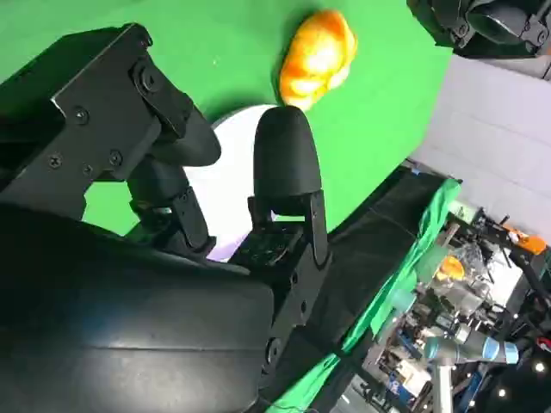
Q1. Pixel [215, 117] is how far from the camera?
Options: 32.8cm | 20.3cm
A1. 32.8cm

